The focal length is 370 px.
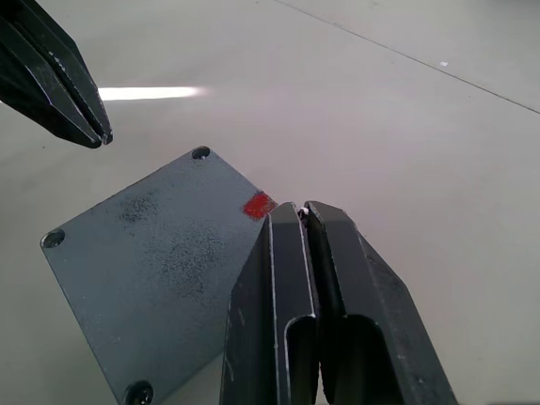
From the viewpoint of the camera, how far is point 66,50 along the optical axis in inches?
5.47

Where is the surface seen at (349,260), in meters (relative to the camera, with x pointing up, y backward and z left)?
(-0.011, -0.068, -0.015)

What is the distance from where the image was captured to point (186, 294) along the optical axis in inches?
4.32

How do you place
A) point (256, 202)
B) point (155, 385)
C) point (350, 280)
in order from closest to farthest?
point (350, 280) → point (155, 385) → point (256, 202)

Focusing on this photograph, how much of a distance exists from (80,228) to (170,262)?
0.037 m

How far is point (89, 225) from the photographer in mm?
127

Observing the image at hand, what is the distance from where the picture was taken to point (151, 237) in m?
0.123

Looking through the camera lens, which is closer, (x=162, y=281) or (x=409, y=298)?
(x=409, y=298)

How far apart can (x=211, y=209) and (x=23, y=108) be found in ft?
0.253

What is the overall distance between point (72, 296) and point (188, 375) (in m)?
0.044

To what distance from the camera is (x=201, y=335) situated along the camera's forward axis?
102mm

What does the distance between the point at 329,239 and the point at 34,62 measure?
123 mm

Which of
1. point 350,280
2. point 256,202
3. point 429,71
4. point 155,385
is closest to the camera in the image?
point 350,280

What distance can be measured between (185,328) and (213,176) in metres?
0.057

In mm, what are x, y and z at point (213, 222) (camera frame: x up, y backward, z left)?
(-7, -125, 19)

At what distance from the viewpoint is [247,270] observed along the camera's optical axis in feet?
0.239

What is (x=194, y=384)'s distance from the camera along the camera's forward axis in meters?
0.097

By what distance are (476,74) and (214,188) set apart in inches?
8.66

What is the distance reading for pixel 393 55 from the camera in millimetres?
279

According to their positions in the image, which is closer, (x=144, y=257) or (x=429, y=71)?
(x=144, y=257)

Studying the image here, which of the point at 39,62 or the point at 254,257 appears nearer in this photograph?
the point at 254,257

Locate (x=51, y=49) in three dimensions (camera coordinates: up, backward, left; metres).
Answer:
(0.057, -0.135, 0.081)

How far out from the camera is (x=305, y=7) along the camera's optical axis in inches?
13.40
